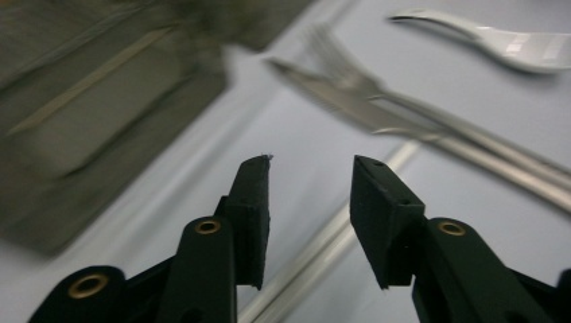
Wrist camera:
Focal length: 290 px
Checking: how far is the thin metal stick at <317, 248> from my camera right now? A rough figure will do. about 14 cm
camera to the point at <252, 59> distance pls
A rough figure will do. about 22 cm
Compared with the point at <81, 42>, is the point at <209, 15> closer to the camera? no
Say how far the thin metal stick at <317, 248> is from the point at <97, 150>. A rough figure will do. about 11 cm
